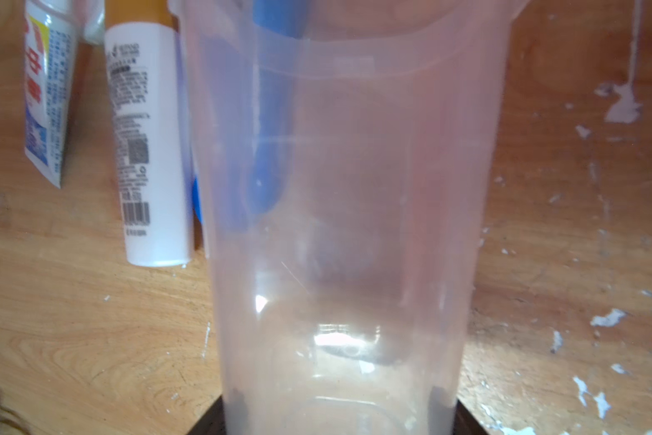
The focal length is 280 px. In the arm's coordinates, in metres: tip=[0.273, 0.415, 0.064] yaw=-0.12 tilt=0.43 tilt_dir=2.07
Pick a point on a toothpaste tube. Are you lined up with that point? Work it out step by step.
Toothpaste tube: pixel (52, 26)
Going straight down, the gripper lands at: (364, 341)
Gap right in the picture ≈ -0.173 m
Gap up in the picture ≈ 0.153 m
Picture right, in the arm's axes = (cos(yaw), sin(yaw)) = (cos(-0.12), sin(-0.12)) = (0.993, -0.120)
Picture up, in the arm's axes = (-sin(yaw), cos(yaw)) = (0.120, 0.993)
Move = gap right × picture right + gap up × picture up = -0.173 × (0.993, -0.120) + 0.153 × (0.120, 0.993) = (-0.153, 0.173) m
New position = tip + move = (0.273, 0.415) + (-0.153, 0.173) = (0.120, 0.588) m
Distance to move = √((-0.153)² + 0.173²) = 0.231 m
Lined up (within 0.02 m)? 0.231 ≥ 0.02, so no
